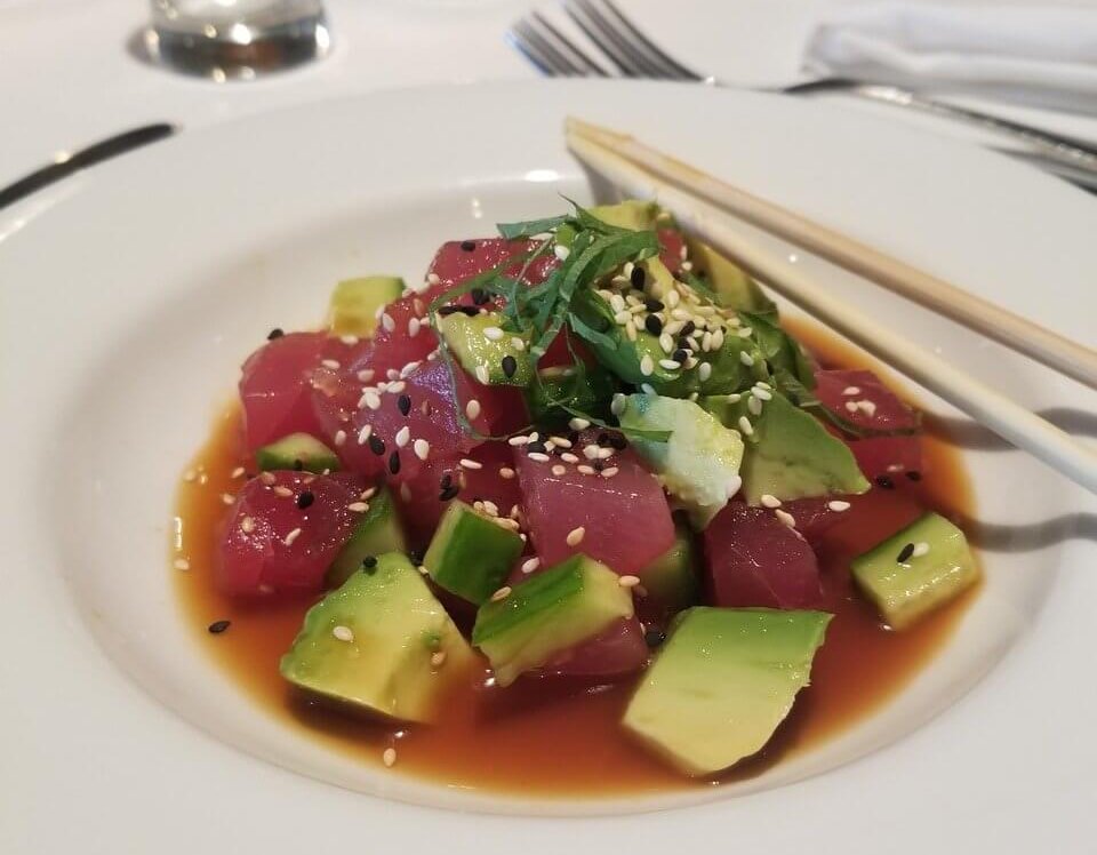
- Where along the depth axis is the raw tuna cube at (595, 508), counting from the camera in millimeters?
- Approx. 240 mm.
- What's the z-distance of the spot at pixel (154, 514) from the camera in millimeters?
- Approx. 282 mm.
- Can you measure the spot at pixel (143, 81) to the tuna poke at (567, 514) in millimeters?
- Approx. 211 mm.
- Say the depth of the avocado chunk at (723, 684). In millimeters, please.
- Approx. 229 mm.
- Looking at this photo, what's the depth of the spot at pixel (143, 81) in millimeters?
- Approx. 393 mm.
